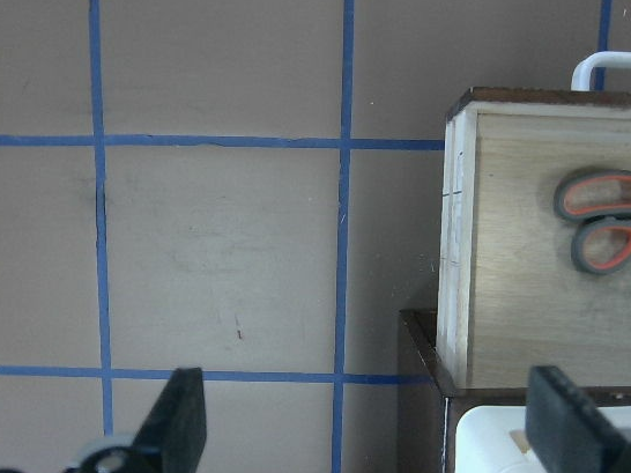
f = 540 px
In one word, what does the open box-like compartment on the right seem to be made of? Wood
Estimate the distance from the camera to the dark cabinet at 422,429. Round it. 40 centimetres
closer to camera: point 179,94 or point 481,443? Point 481,443
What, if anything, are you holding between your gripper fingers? I don't appear to be holding anything.
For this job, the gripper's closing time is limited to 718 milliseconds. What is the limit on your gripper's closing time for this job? 718 milliseconds
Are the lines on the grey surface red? No, the lines on the grey surface are blue.
